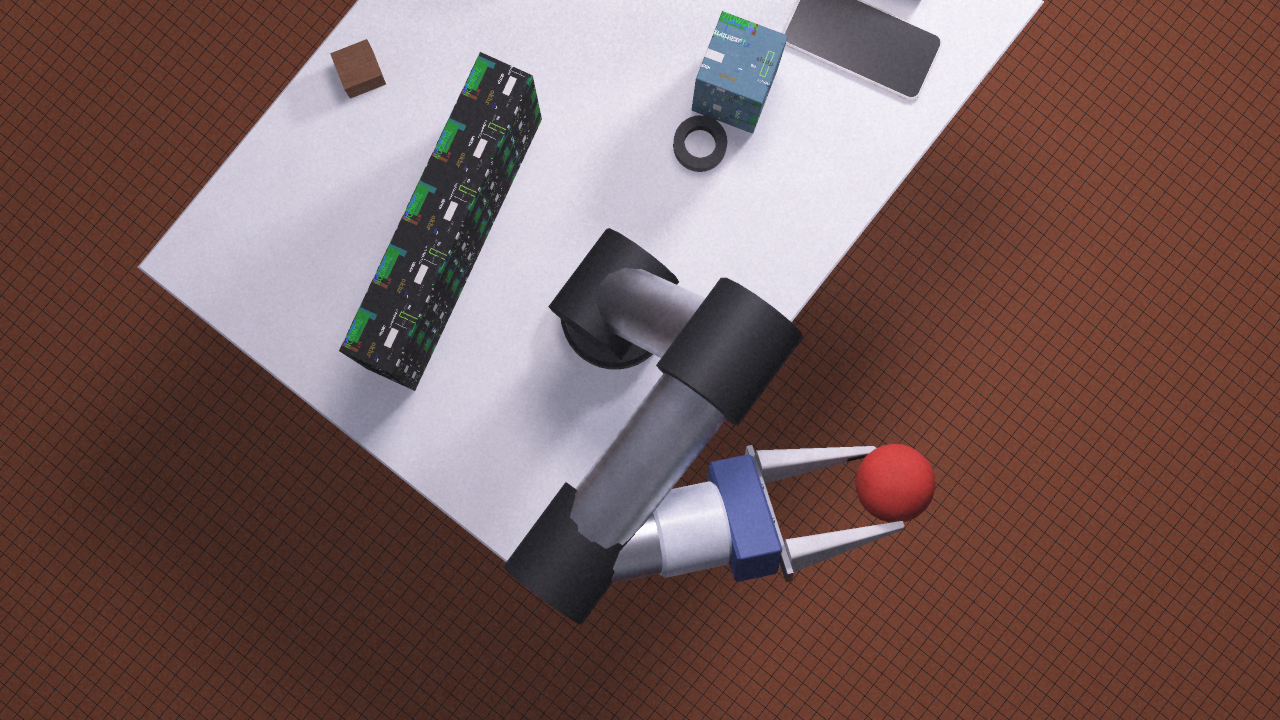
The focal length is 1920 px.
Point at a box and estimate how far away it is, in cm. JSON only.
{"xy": [738, 72], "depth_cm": 182.1}
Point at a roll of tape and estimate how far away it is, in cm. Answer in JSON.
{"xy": [705, 126], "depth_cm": 193.5}
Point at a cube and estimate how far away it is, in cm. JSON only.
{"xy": [358, 68], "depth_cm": 191.8}
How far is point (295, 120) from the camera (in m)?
1.953
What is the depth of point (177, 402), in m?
2.613
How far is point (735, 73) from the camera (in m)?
1.821
